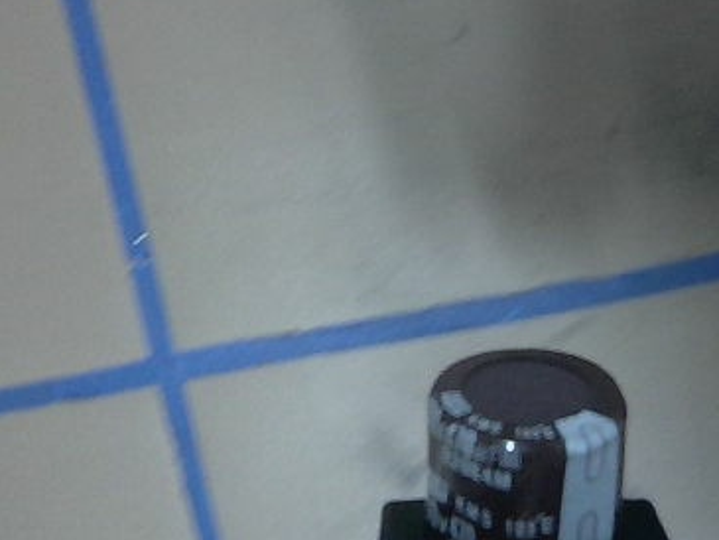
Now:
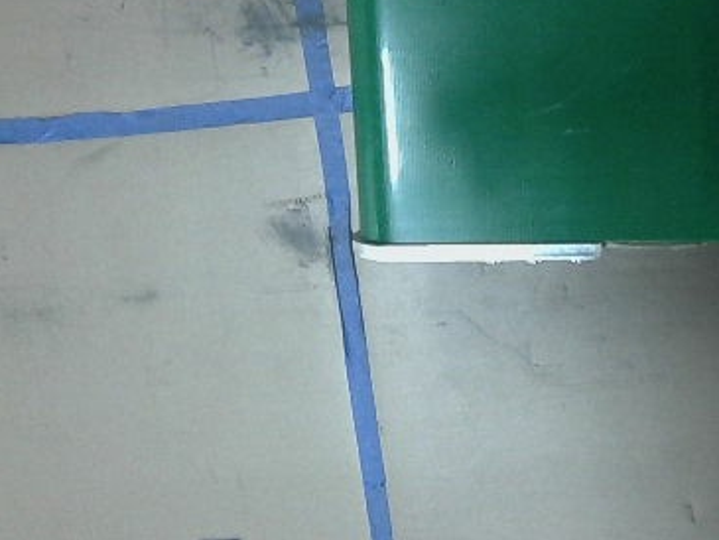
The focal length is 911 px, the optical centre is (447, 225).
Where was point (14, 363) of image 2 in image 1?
out of view
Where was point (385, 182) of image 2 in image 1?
out of view
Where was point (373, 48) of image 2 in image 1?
out of view
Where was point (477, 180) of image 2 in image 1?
out of view
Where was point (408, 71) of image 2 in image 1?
out of view
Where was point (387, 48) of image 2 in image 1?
out of view
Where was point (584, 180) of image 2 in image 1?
out of view
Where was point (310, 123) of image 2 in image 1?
out of view
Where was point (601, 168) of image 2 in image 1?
out of view
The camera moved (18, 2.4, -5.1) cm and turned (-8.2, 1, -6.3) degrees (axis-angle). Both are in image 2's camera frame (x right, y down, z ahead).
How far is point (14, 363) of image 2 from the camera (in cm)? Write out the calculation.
Same point in image 1: out of view, so can't triangulate
Depth: about 40.6 cm
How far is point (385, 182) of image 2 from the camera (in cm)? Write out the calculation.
Same point in image 1: out of view, so can't triangulate
Depth: about 28.6 cm
